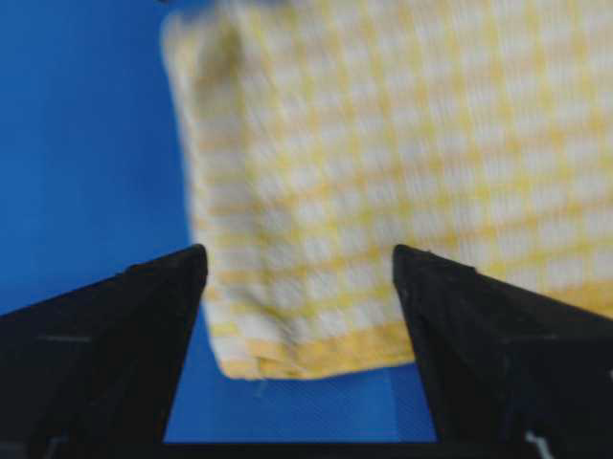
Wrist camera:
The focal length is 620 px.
Operator: How far does the camera sit from the spot at pixel 83,31 in cm?
Robot: 28.0 cm.
Operator: How far apart are the spot at pixel 399,378 and the spot at pixel 48,175 in real space, point to point in cm?
Robot: 17.0 cm.
Operator: I need to know which of the spot at pixel 272,148 and the spot at pixel 17,23 is farther from the camera.
Robot: The spot at pixel 17,23.
Operator: How much distance separates the camera from the spot at pixel 284,267 in cm?
Robot: 22.1 cm.
Operator: Need the farther of the spot at pixel 573,256 and the spot at pixel 48,175 from the camera.
Robot: The spot at pixel 48,175.
Operator: How far is the spot at pixel 83,31 located from the spot at pixel 573,256 in cm?
Robot: 22.5 cm.
Operator: The spot at pixel 399,378 is how far from the camera in cm?
Robot: 21.4 cm.
Operator: Using depth, how far is the spot at pixel 284,267 from the spot at pixel 17,23 in cm?
Robot: 18.3 cm.
